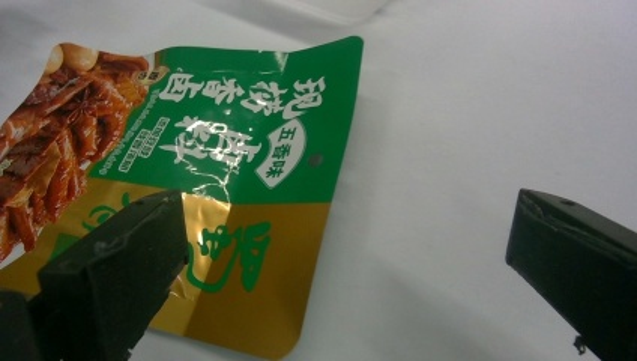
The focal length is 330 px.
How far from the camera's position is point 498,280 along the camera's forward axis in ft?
0.44

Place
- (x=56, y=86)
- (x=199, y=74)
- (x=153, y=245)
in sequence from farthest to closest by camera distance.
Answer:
(x=56, y=86) → (x=199, y=74) → (x=153, y=245)

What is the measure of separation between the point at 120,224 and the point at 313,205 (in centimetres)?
7.9

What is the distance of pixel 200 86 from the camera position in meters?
0.19

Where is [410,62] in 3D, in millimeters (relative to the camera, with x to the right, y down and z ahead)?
(61, -78, 215)

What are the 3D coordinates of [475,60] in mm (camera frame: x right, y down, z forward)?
(101, -77, 209)

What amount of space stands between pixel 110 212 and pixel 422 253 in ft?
0.49

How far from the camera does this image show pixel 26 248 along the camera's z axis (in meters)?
0.16

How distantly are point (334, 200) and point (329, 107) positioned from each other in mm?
47

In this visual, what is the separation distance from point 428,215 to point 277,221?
7.1 centimetres

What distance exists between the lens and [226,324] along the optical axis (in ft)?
0.42

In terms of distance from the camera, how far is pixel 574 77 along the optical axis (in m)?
0.19

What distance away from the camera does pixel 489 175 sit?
162 mm

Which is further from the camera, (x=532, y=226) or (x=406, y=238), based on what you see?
(x=406, y=238)

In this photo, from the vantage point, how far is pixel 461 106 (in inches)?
7.44

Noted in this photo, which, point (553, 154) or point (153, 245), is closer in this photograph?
point (153, 245)

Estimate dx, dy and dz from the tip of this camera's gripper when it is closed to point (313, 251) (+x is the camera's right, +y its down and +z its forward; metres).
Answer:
(-0.011, 0.021, 0.012)

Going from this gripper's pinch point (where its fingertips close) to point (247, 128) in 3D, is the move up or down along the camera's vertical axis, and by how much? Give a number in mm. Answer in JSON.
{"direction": "up", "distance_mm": 35}

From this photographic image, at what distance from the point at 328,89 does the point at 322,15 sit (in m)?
0.12

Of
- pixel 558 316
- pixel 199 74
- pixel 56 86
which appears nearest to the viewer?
pixel 558 316

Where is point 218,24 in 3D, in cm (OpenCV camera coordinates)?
(-8.1, -12.7, 26.7)

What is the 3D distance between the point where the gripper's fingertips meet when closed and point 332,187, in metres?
0.03

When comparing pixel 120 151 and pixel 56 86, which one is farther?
pixel 56 86

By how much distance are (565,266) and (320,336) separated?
0.301 feet

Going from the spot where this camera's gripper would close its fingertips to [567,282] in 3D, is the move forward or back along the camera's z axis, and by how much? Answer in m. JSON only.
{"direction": "back", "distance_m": 0.042}

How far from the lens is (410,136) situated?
0.592 ft

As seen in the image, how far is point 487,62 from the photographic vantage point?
8.14 inches
